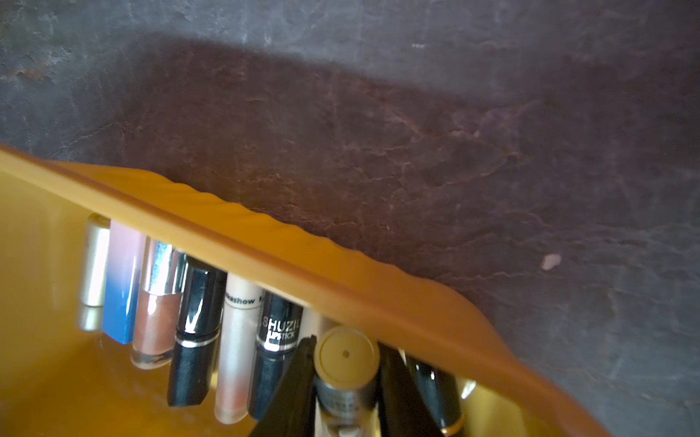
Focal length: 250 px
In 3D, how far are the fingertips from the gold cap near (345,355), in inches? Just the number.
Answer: 0.9
